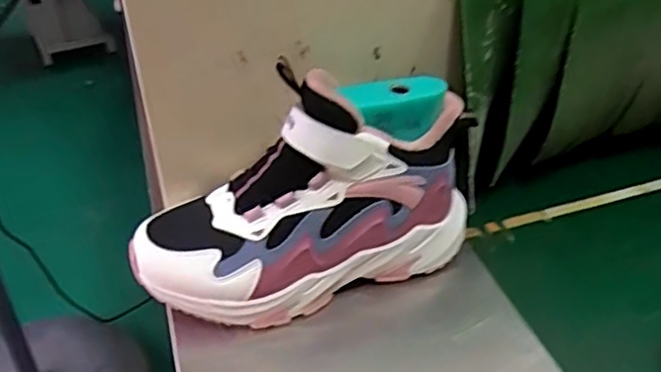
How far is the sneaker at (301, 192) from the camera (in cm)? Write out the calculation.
Edges: (130, 239), (464, 239)
Actual span across the view ≈ 23.5 cm
Span in the image = 464 - 130 = 334 px
Focal length ≈ 630 px
Depth = focal length * actual span / span in the image = 630 * 23.5 / 334 = 44.3 cm
